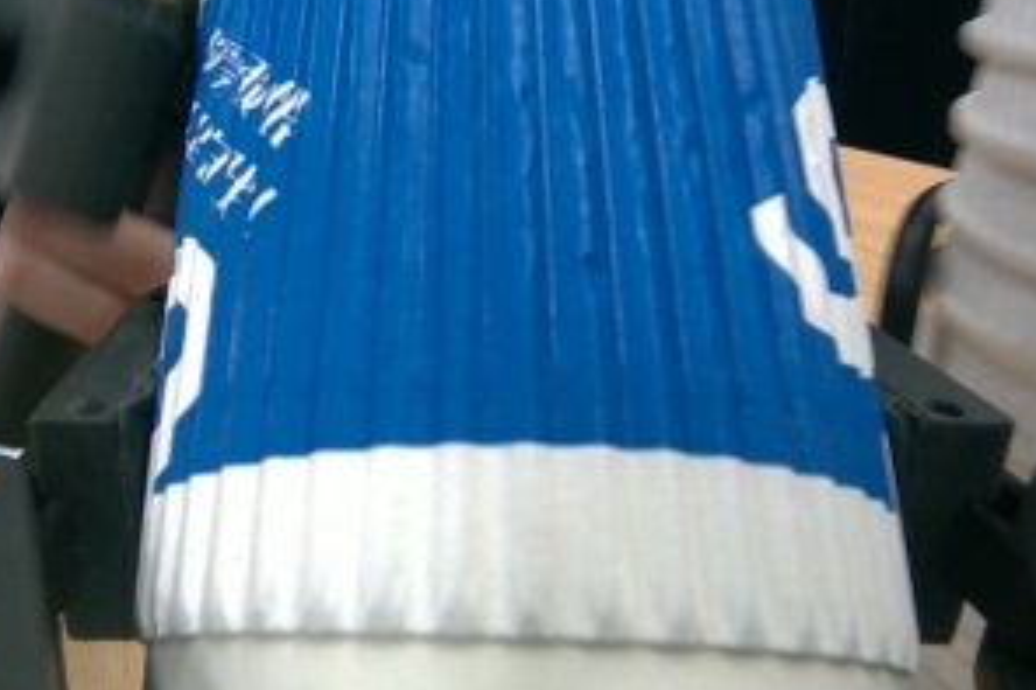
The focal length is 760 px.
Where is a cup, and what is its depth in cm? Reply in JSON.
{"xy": [512, 211], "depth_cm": 6.4}
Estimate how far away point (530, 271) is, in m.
0.062
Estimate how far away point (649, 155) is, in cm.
6.4
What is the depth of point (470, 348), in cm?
6.1
